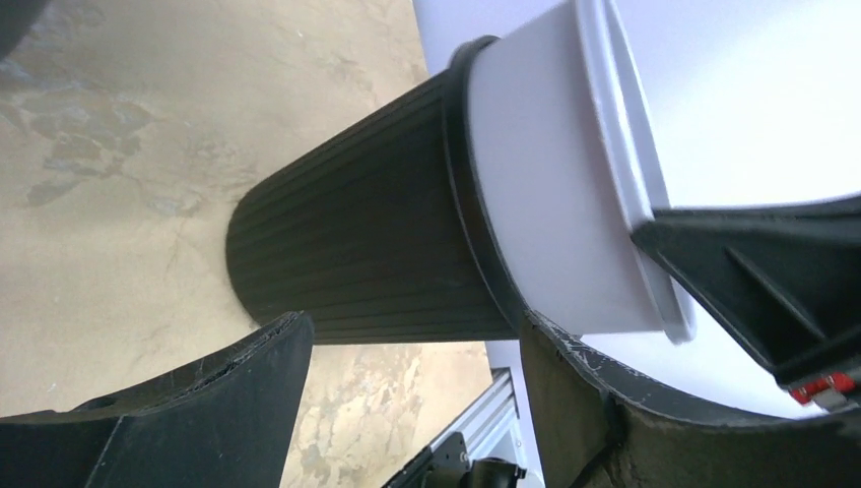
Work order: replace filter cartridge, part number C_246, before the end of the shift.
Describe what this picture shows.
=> A dark ribbed bin with a white liner or upper section stands on a mottled floor by a pale wall, with dark gripper parts at the edges of the view.
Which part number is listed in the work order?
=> The part number listed is C_246.
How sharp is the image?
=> Somewhat soft and slightly blurry
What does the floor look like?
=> Beige, with mottled grey patches
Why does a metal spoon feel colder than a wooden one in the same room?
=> Metal conducts heat away from your hand faster than wood does.
In a straight line, how far is the black bin at (355, 244) from the fingertips in inches? Roughly is fine.
=> approx. 6 in
